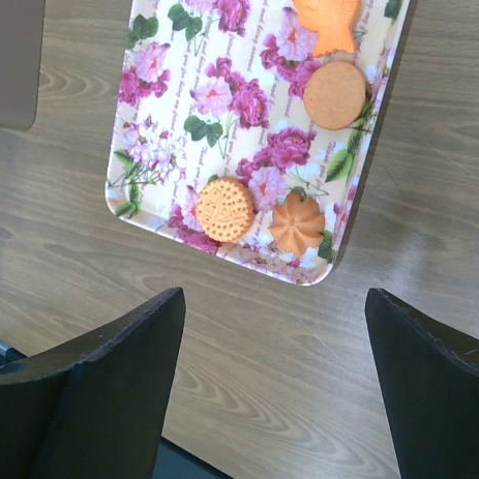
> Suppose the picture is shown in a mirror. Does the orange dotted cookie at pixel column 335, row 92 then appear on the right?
no
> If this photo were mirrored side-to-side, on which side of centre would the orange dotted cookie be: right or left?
left
